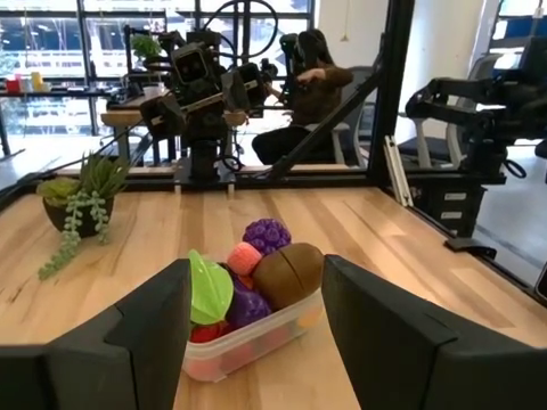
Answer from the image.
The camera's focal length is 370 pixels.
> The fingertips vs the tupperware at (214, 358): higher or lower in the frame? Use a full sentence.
The fingertips are higher in the frame.
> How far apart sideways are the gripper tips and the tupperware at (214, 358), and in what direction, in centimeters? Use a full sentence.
The left/right gap between the gripper fingers and the tupperware at (214, 358) measures 1.5cm to the left.
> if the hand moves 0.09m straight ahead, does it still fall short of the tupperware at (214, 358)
Yep
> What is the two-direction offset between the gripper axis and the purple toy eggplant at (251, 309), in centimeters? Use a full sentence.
It's 1.5cm to the right and 12.5cm down in the gripper's frame.
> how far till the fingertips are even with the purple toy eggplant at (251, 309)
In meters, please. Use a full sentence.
The purple toy eggplant at (251, 309) lies ahead of the gripper tips, along the gripper axis, by 0.159m.
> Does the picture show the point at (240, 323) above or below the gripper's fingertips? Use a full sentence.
The point at (240, 323) appears below the gripper's fingertips in the picture.
